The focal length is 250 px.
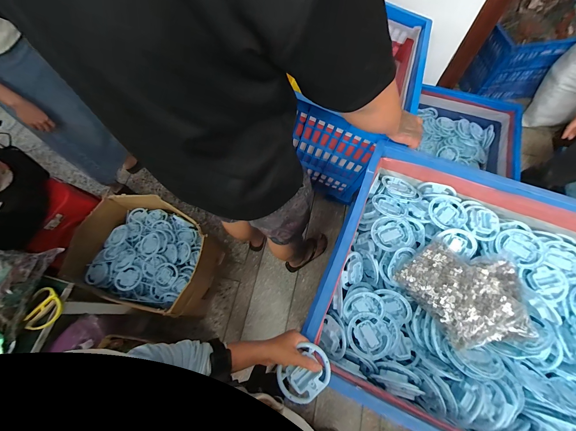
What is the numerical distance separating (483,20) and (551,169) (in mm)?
674

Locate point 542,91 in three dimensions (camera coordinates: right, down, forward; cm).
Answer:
(153.4, -74.7, 151.8)

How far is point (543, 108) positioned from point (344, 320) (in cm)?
188.9

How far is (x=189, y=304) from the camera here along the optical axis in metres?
1.03

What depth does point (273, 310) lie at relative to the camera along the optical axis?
4.293 ft

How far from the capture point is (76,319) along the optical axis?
3.336ft

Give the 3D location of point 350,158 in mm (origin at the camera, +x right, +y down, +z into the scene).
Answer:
(210, -192, 843)

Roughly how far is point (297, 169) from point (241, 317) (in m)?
0.95

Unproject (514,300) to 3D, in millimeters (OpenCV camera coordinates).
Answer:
(514, 193, 573)

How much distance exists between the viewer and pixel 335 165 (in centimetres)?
88.9

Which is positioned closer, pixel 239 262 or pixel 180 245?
pixel 180 245

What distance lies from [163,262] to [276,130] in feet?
2.65

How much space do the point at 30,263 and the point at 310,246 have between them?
1044 millimetres

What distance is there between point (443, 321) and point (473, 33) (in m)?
1.21

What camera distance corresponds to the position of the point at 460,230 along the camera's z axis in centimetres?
66.9

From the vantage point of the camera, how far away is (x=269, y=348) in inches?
18.70

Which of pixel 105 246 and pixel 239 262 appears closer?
pixel 105 246

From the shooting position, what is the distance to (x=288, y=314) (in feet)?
4.27

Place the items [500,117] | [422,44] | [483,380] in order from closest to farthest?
[483,380], [422,44], [500,117]

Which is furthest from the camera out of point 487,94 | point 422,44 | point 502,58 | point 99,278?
point 487,94

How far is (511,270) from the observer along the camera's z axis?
0.61 meters

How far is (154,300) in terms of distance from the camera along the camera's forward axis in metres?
1.02

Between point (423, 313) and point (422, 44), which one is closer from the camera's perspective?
point (423, 313)
